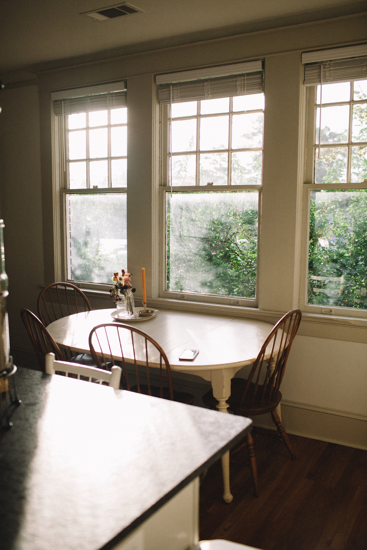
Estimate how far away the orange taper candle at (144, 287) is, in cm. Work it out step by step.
Edge pixels: (143, 267), (144, 303)
Actual size ≈ 25.3 cm
Apparent size = sqrt((144 - 143)^2 + (303 - 267)^2) = 36 px
Focal length ≈ 420 px
Distance = focal length * actual size / apparent size = 420 * 25.3 / 36 = 295.2 cm
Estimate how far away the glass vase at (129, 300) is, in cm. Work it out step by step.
Edge pixels: (127, 289), (131, 315)
Actual size ≈ 18.4 cm
Apparent size = sqrt((131 - 127)^2 + (315 - 289)^2) = 26 px
Distance = focal length * actual size / apparent size = 420 * 18.4 / 26 = 297.2 cm
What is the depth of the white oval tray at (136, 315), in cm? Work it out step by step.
Edge pixels: (111, 316), (158, 310)
Actual size ≈ 33.2 cm
Apparent size = sqrt((158 - 111)^2 + (316 - 310)^2) = 47 px
Distance = focal length * actual size / apparent size = 420 * 33.2 / 47 = 296.7 cm
